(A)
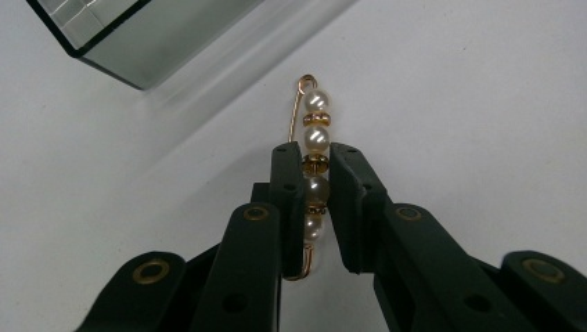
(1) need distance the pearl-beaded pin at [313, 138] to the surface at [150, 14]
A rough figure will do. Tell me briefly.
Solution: 6 cm
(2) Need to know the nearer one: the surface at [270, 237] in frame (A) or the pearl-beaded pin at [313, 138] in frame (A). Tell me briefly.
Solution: The surface at [270, 237] in frame (A) sits closer.
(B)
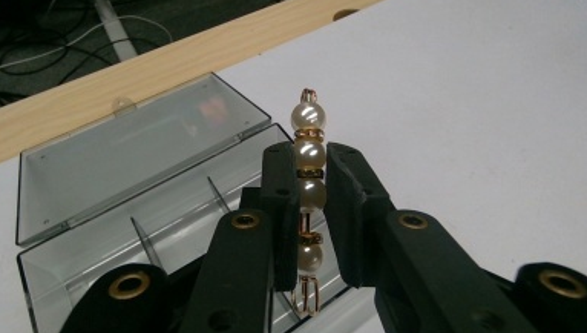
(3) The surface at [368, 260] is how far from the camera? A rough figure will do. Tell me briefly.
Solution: I'd say 8 cm.
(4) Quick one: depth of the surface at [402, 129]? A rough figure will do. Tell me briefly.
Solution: It's about 30 cm away.
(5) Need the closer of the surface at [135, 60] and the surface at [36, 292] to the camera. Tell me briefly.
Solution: The surface at [36, 292] is the nearer one.
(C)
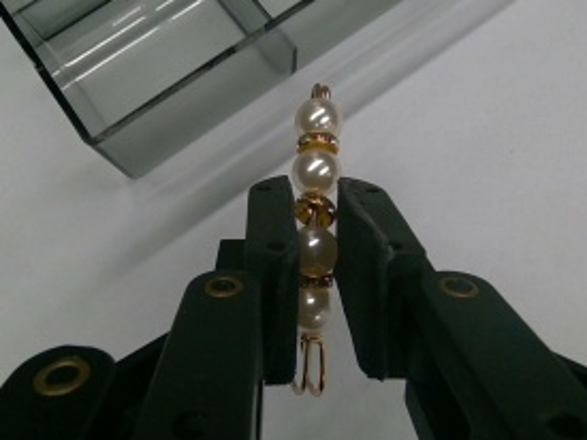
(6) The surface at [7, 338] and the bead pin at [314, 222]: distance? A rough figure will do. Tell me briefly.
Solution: 11 cm or so.
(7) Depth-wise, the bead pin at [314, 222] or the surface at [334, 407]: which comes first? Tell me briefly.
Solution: The nearer one is the bead pin at [314, 222].
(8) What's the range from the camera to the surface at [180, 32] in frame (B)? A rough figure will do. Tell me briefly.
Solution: 141 cm from the camera.
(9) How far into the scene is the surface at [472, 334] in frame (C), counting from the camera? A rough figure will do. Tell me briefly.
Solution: I'd estimate 7 cm.
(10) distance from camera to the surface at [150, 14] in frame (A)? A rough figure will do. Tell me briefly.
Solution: 8 cm.
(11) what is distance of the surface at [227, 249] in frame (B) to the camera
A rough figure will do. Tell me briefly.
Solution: It's about 7 cm away.
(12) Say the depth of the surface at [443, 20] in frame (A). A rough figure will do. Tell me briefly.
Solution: Roughly 12 cm from the viewpoint.
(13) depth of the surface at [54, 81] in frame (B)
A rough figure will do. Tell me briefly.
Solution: Maybe 126 cm.
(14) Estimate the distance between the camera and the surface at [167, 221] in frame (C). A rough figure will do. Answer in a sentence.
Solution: The camera is 15 cm from the surface at [167, 221] in frame (C).
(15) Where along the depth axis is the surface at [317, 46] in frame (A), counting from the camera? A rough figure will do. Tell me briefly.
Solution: It's roughly 12 cm from the lens.
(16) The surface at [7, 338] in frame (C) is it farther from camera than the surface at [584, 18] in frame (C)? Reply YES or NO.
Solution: NO
